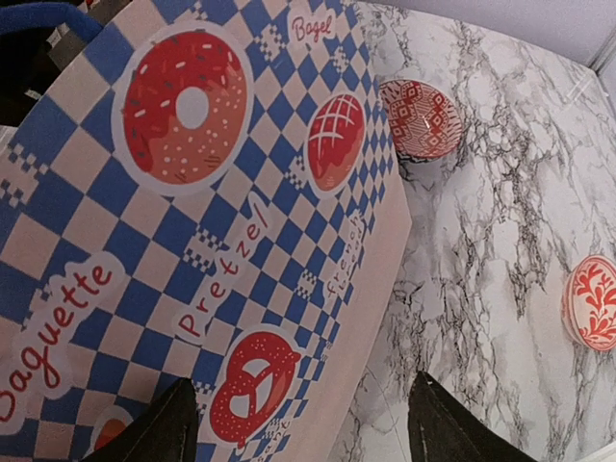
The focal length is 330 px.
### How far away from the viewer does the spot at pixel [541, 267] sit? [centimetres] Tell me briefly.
Close to 34.3 centimeters.

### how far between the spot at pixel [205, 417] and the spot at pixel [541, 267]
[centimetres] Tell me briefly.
Looks like 41.8 centimeters.

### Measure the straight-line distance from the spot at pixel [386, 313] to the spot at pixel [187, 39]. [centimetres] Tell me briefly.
About 31.9 centimeters apart.

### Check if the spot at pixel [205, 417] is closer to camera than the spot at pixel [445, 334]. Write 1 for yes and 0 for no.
1

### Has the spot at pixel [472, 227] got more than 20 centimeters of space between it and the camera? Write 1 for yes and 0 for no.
1

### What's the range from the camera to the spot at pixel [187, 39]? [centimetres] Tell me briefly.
Somewhere near 7.5 centimeters.

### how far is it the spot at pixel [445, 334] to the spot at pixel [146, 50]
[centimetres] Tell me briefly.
35.8 centimeters or so.

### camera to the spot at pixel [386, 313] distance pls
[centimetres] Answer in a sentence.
It's about 33.5 centimeters away.

